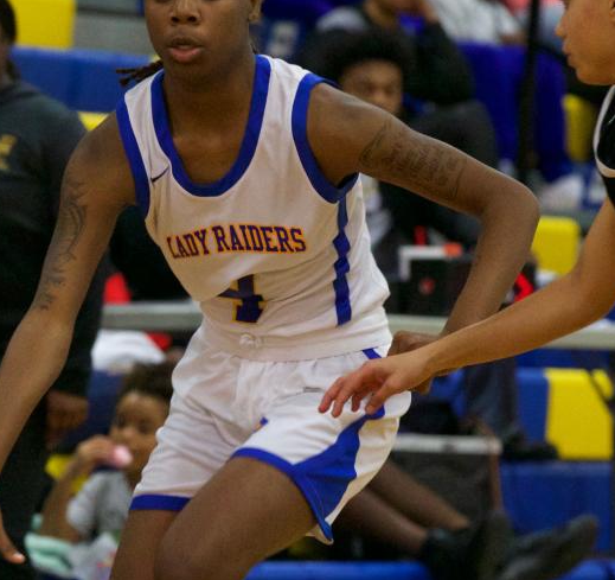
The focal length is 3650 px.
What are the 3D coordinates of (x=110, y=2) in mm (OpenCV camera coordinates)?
(-1013, -1478, 18890)

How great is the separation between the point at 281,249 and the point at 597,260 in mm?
641

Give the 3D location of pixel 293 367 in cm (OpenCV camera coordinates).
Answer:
(-3, 16, 746)

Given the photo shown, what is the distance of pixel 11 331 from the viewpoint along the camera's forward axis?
10733mm

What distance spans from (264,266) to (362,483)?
488 mm

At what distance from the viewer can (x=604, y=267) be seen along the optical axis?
7219 millimetres

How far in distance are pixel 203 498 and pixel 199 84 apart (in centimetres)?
86

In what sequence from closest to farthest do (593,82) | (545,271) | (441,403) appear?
(593,82) → (441,403) → (545,271)

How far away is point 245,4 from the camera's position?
7.40 meters

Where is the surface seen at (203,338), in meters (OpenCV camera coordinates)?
(-0.22, 0.10, 7.71)

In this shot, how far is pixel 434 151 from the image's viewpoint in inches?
293

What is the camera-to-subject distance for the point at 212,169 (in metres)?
7.36

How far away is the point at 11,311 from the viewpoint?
10749 mm

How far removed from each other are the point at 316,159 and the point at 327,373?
44 cm

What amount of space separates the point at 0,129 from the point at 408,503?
2.66m

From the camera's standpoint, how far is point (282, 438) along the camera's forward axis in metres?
7.15

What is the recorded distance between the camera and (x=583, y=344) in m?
13.2

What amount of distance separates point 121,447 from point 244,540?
5.09 m

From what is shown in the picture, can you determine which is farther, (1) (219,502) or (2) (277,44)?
(2) (277,44)

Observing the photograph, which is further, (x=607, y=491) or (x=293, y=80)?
(x=607, y=491)

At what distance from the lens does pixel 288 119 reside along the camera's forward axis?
7350mm

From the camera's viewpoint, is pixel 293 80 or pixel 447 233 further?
pixel 447 233

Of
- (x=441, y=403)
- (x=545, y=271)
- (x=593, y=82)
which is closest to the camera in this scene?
(x=593, y=82)
